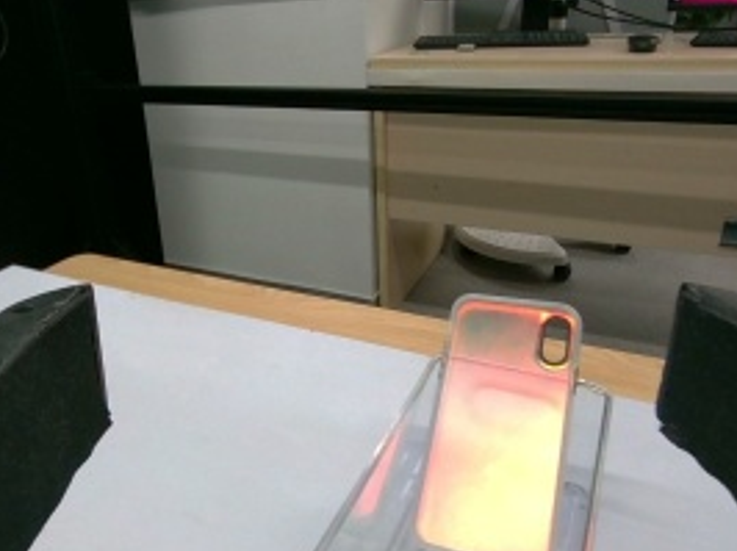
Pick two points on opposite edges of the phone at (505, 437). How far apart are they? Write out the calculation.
Real span ≈ 7.0 cm
Endpoints: (432, 426), (563, 446)
Apparent span = √((563 - 432)² + (446 - 426)²) = 133 px
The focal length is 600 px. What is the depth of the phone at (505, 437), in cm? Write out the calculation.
Distance = focal length × real span / apparent span = 600 × 7.0 / 133 = 31.6 cm
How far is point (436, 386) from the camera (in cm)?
36.2
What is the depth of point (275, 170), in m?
1.732
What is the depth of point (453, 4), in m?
2.077
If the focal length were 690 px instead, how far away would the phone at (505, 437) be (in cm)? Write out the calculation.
Distance = focal length × real span / apparent span = 690 × 7.0 / 133 = 36.3 cm
